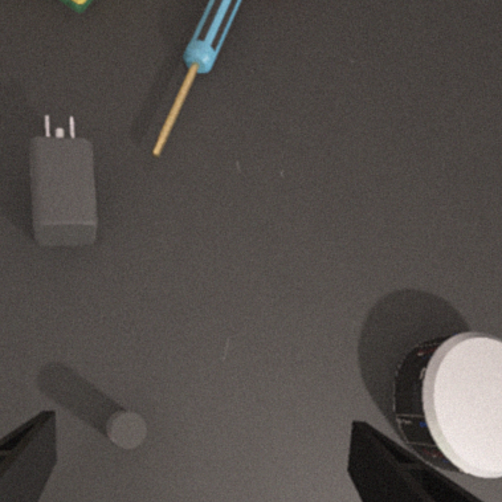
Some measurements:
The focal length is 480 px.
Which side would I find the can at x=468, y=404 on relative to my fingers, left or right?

right

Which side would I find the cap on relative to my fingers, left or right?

left

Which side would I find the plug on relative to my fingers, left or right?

left

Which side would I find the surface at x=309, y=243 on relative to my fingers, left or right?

right

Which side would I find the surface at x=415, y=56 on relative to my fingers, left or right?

right

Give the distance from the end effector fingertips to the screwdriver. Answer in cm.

27.2

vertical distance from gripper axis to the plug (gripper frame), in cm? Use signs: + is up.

6.1

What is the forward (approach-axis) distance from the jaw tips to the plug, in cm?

14.2

